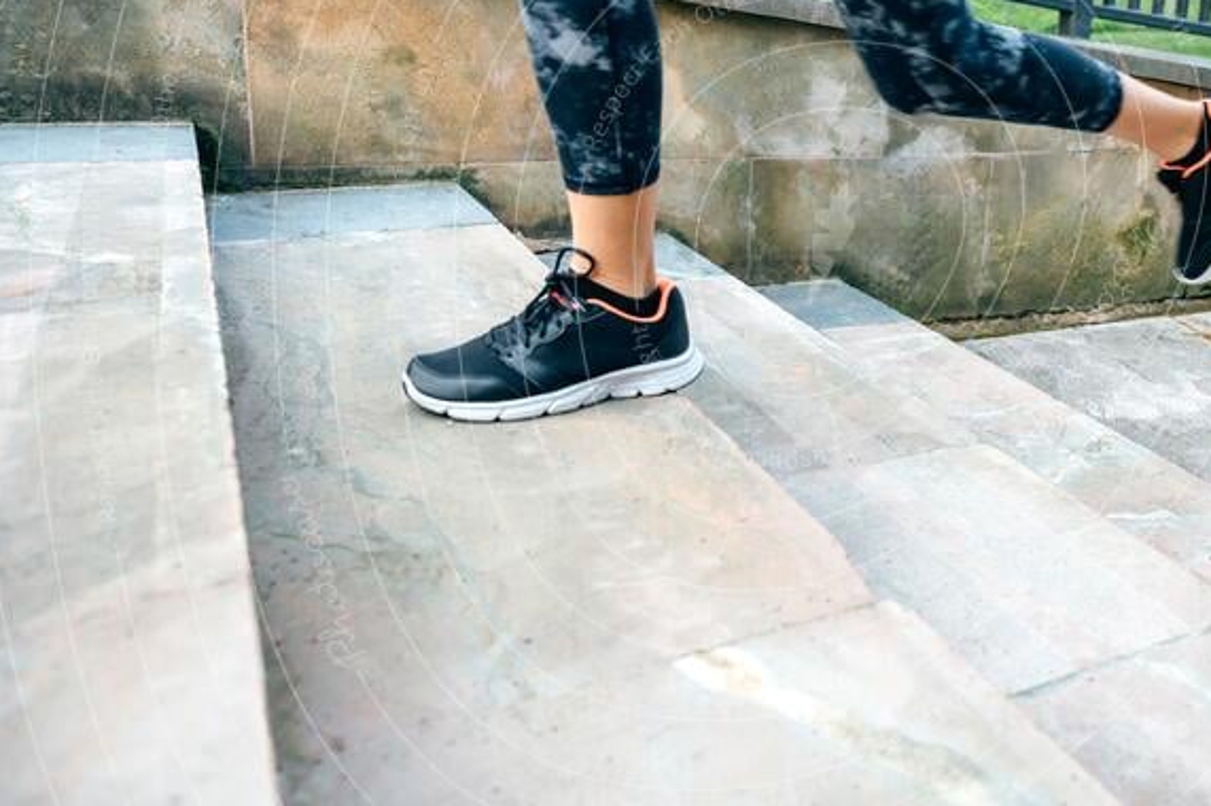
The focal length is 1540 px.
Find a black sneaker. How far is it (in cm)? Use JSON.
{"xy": [560, 353], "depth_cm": 135.0}
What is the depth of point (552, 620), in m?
1.05
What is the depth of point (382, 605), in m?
1.06
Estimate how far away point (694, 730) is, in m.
0.95
